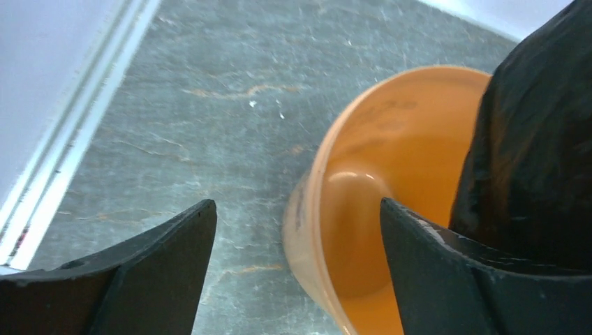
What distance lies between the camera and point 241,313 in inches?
15.01

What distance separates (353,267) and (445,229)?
0.345 metres

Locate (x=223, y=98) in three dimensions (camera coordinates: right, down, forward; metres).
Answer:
(-0.115, -0.104, 0.444)

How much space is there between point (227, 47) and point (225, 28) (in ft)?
0.111

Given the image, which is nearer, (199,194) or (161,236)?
(161,236)

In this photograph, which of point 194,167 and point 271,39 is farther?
point 271,39

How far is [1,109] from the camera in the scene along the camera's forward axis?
348 millimetres

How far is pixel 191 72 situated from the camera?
44.4 cm

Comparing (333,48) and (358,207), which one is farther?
(333,48)

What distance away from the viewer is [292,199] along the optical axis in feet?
1.375

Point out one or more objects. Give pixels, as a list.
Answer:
- bag [537, 139]
- bin [391, 139]

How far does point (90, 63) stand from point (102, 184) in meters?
0.181

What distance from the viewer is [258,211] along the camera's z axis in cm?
41.6

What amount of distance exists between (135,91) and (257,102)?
0.170 meters

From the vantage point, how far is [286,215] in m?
0.414

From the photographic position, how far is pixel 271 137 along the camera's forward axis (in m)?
0.445

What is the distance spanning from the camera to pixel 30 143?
38.8cm

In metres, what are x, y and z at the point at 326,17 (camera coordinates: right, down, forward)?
(0.044, -0.260, 0.517)
